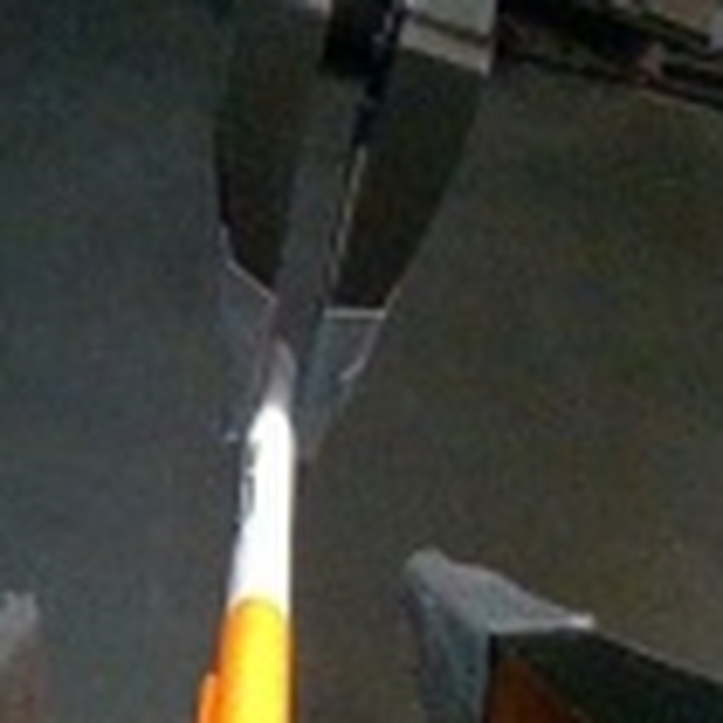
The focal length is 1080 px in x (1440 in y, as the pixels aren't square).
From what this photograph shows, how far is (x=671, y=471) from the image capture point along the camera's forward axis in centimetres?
49.4

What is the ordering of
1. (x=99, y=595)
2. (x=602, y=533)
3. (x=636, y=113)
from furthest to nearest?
1. (x=636, y=113)
2. (x=602, y=533)
3. (x=99, y=595)

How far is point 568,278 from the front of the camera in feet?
1.836

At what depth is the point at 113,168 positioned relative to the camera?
534mm

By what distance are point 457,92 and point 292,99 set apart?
0.036m

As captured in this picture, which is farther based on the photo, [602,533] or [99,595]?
[602,533]

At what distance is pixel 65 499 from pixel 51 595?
3.6 centimetres

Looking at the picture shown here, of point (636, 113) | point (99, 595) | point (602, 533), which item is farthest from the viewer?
point (636, 113)

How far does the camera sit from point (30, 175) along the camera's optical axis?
51.7 cm

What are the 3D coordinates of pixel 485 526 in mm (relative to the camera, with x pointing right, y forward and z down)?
(49, 451, 51)

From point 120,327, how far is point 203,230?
0.069 metres

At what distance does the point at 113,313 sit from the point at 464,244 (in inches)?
7.21

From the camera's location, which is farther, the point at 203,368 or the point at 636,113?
the point at 636,113

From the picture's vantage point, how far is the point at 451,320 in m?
0.522

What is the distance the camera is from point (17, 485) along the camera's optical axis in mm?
408

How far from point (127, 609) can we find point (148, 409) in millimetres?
80

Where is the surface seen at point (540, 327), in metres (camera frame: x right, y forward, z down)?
(0.083, 0.532, -0.011)

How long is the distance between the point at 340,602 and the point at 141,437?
0.097 metres

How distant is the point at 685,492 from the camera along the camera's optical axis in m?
0.489

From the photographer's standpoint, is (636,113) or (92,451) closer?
(92,451)

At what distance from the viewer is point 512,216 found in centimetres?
57.9

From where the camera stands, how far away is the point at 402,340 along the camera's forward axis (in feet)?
1.660

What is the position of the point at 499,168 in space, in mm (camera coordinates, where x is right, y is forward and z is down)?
(72, 603, -77)
